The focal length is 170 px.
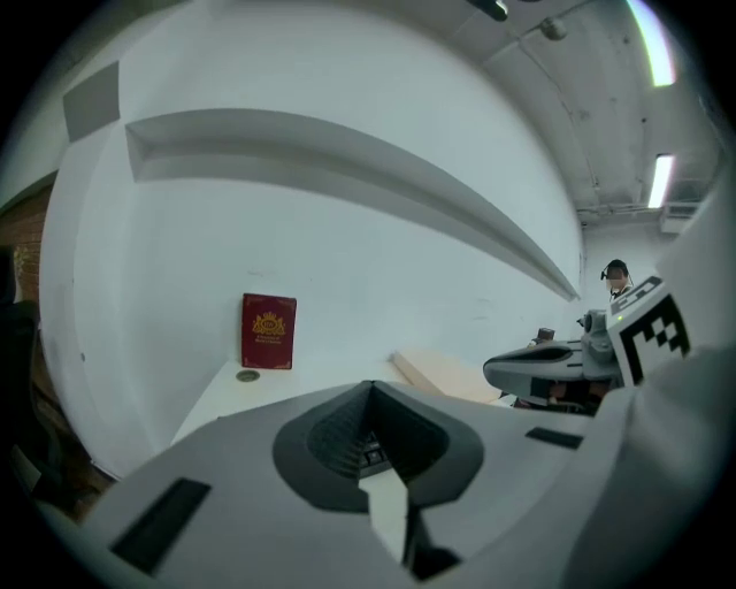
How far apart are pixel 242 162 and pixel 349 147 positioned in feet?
1.138

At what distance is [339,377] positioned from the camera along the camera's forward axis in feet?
1.640

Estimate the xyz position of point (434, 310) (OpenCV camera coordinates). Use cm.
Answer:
(28.8, 6.5, 72.5)

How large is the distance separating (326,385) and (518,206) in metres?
1.165

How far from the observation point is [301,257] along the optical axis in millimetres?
513

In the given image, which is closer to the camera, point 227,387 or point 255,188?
point 227,387

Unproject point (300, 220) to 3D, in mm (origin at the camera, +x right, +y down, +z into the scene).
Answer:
(-211, -235, 498)

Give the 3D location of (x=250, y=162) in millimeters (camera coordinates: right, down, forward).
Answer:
(-376, -423, 409)

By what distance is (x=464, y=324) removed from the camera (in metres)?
0.813

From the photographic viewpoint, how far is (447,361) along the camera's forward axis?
581mm

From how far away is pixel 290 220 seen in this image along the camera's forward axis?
0.487 metres

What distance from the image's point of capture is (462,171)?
506 millimetres

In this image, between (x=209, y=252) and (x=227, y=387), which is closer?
(x=227, y=387)

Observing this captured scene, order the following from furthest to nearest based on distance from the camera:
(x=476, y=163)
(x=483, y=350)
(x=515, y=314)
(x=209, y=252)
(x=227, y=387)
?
1. (x=515, y=314)
2. (x=483, y=350)
3. (x=476, y=163)
4. (x=209, y=252)
5. (x=227, y=387)

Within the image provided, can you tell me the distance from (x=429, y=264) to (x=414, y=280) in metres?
0.101

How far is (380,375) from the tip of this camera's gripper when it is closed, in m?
0.490

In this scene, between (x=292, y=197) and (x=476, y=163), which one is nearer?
(x=292, y=197)

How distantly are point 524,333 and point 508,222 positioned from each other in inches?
41.08

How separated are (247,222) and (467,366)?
2.871 ft

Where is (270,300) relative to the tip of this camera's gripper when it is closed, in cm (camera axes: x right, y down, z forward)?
(-28.2, -3.7, 34.1)

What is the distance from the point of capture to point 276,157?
43.5 cm

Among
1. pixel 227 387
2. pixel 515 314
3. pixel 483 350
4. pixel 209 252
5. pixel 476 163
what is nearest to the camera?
pixel 227 387

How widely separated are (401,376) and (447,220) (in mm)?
680

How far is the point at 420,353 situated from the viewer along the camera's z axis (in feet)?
2.089

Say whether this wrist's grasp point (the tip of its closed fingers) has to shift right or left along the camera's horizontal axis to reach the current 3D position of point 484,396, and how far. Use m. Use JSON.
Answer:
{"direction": "right", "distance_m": 0.319}

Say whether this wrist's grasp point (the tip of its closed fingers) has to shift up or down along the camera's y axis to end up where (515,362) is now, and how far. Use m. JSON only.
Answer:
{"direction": "down", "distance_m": 0.020}

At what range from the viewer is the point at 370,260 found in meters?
0.596
